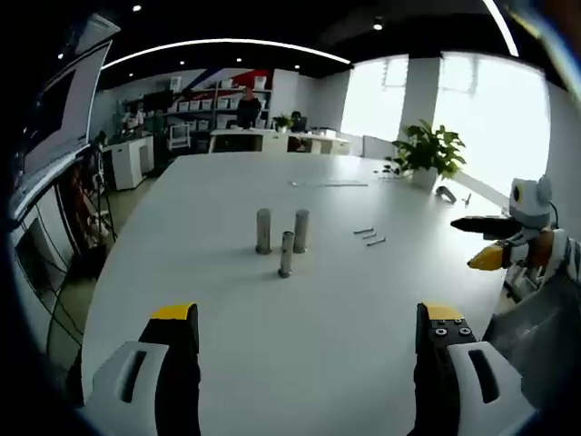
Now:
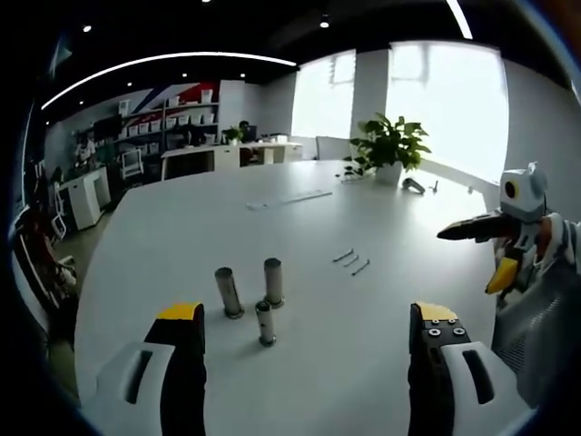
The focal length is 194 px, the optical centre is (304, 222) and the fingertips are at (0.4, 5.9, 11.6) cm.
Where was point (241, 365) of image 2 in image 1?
[259, 286]
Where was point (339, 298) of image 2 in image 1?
[352, 258]
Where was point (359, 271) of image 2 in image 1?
[375, 244]
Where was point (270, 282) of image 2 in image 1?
[297, 230]
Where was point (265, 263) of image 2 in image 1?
[297, 214]
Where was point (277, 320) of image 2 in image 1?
[295, 260]
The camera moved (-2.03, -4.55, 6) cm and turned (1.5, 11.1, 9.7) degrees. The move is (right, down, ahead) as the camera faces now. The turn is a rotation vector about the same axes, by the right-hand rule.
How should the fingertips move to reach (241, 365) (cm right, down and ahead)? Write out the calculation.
In image 1: (259, 286)
Lens distortion: too large to triangulate
Depth ≈ 14.5 cm
Right of the camera ≈ -6.2 cm
Down from the camera ≈ 14.1 cm
From the fingertips = (right, down, depth) − fingertips = (-6.2, 14.1, 14.5) − (0.4, 5.9, 11.6) = (-6.6, 8.2, 2.9) cm
Is that point where the fingertips would close? no
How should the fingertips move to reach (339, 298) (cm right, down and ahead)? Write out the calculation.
In image 1: (352, 258)
Lens distortion: too large to triangulate
Depth ≈ 24.4 cm
Right of the camera ≈ 4.8 cm
Down from the camera ≈ 10.2 cm
From the fingertips = (right, down, depth) − fingertips = (4.8, 10.2, 24.4) − (0.4, 5.9, 11.6) = (4.4, 4.3, 12.8) cm
Is that point where the fingertips would close? no
